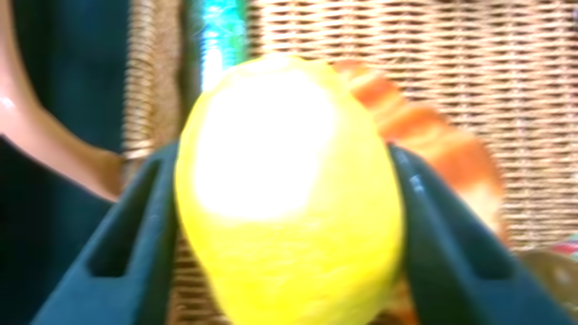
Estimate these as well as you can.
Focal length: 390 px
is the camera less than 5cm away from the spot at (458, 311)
no
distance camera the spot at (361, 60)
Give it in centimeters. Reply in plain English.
The distance from the camera to the spot at (361, 60) is 21.8cm.
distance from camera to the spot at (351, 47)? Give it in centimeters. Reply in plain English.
The camera is separated from the spot at (351, 47) by 21.9cm.
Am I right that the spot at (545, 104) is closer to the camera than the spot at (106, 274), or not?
no
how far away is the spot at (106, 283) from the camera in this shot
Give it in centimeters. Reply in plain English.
In this image, the depth of the spot at (106, 283) is roughly 8.2cm.
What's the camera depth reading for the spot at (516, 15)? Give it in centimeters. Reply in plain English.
By my estimate, the spot at (516, 15) is 23.0cm from the camera.
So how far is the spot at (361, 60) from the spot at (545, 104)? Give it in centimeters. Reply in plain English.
The spot at (361, 60) and the spot at (545, 104) sit about 10.2cm from each other.
